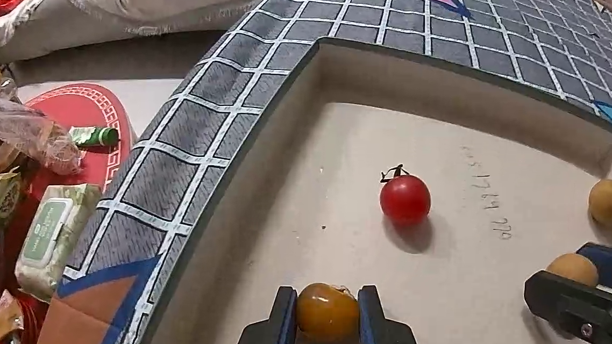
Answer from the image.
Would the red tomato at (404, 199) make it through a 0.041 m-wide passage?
yes
